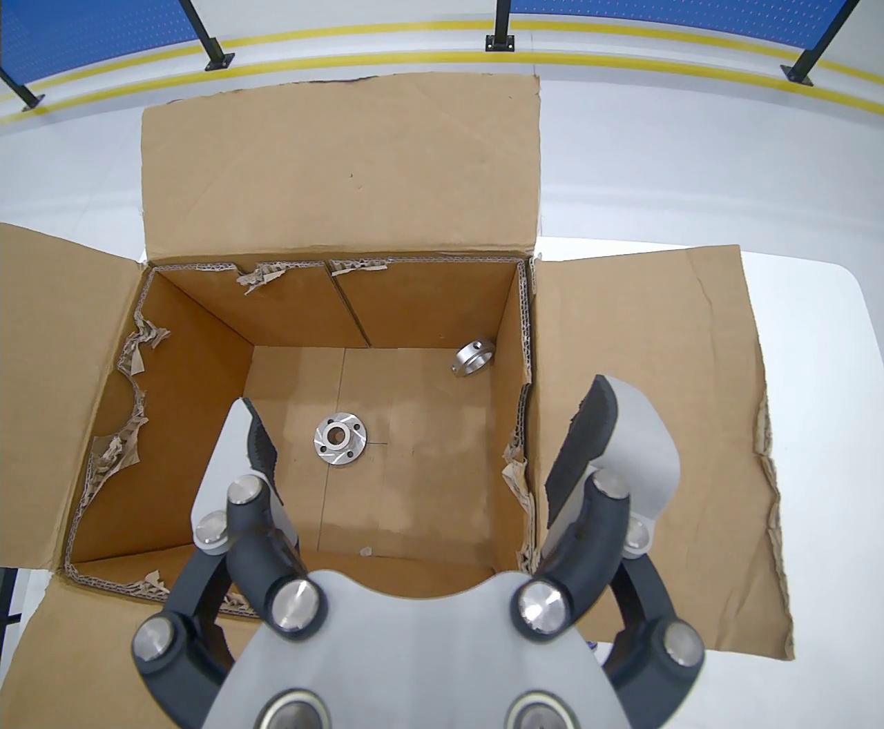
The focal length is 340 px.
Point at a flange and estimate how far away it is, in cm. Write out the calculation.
Pixel: (339, 439)
Edges: (321, 457), (359, 419)
Apparent span = √((359 - 321)² + (457 - 419)²) = 54 px
Physical span ≈ 5.4 cm
Depth = focal length × physical span / apparent span = 340 × 5.4 / 54 = 34.0 cm
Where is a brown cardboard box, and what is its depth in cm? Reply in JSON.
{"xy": [385, 203], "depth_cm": 23.4}
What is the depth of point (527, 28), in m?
1.546
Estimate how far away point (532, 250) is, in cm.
22.9
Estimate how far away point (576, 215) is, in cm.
118.8
